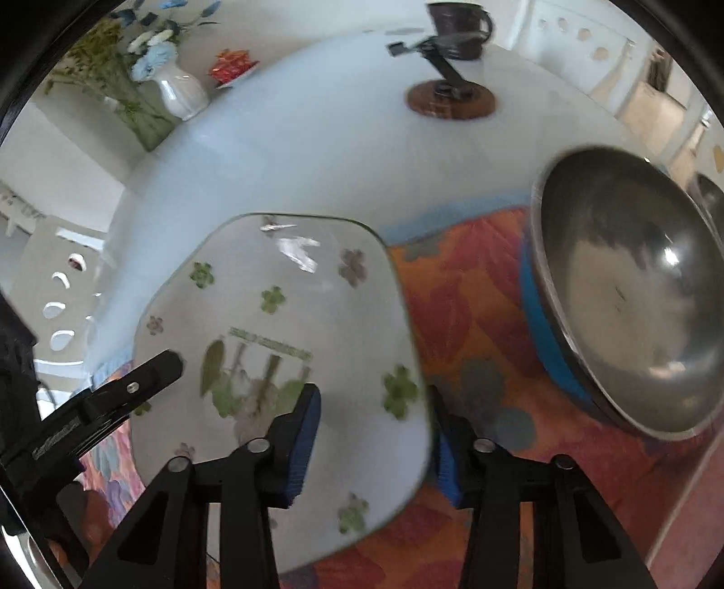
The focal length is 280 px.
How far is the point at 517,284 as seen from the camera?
12.3 centimetres

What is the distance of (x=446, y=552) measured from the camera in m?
0.093

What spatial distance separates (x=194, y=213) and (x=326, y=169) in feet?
0.492

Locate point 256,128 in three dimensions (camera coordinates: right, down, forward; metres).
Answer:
(-0.132, -0.236, 0.264)

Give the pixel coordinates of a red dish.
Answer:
(233, 66)

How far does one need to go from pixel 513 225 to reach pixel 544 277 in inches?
3.45

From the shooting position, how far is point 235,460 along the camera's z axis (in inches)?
2.62

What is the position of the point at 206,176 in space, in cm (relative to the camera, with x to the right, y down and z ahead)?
(-18.3, -16.8, 25.5)

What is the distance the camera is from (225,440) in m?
0.137

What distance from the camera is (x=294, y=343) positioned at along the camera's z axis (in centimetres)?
14.0

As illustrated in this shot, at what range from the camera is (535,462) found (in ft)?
0.219

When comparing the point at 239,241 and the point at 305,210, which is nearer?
the point at 239,241

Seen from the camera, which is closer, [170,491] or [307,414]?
[170,491]

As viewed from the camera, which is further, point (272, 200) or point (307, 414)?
point (272, 200)

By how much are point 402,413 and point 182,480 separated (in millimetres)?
77

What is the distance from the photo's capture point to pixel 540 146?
0.506 ft

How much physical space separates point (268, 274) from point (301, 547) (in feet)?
0.460

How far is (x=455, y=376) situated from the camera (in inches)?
4.68
